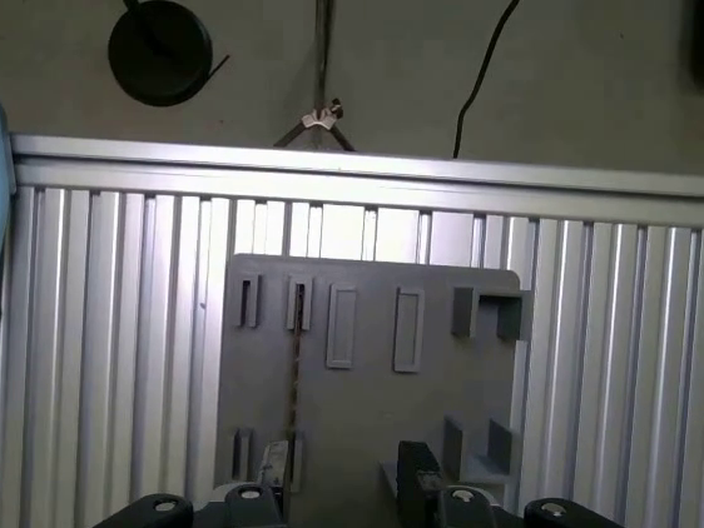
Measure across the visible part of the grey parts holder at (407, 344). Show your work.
Actual size ≈ 20.5 cm
Opposite edges: (220, 402), (507, 420)
Size in the image = √((507 − 220)² + (420 − 402)²) = 288 px
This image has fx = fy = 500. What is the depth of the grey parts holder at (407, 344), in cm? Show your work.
Depth = focal length × actual size ÷ size in the image = 500 × 20.5 ÷ 288 = 35.6 cm
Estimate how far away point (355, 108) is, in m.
1.137
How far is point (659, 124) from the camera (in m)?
1.135
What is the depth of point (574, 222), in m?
0.357
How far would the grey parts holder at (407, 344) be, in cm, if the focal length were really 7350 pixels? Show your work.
Depth = focal length × actual size ÷ size in the image = 7350 × 20.5 ÷ 288 = 523.2 cm
